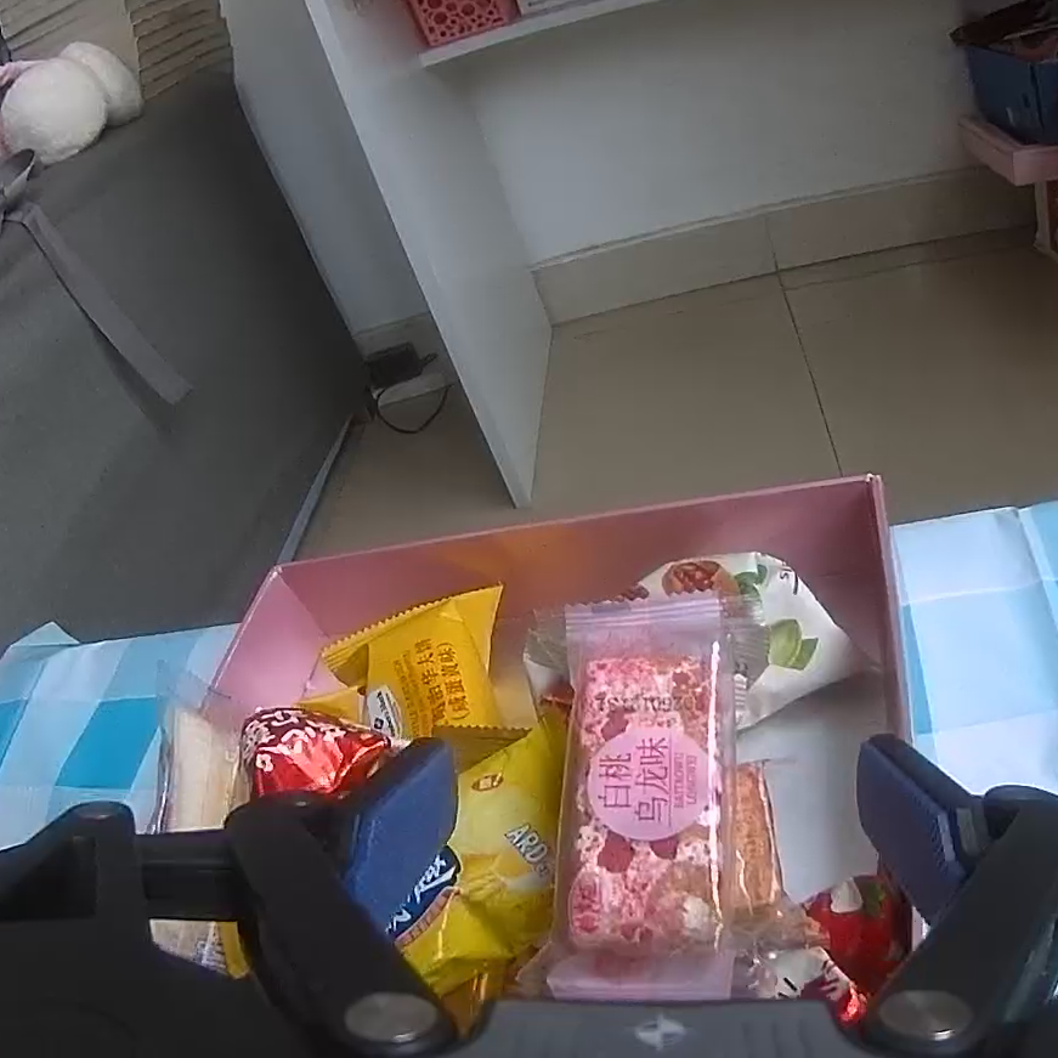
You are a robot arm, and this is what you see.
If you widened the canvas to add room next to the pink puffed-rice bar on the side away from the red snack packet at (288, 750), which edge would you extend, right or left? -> right
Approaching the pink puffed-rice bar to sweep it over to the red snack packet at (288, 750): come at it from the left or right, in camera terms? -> right
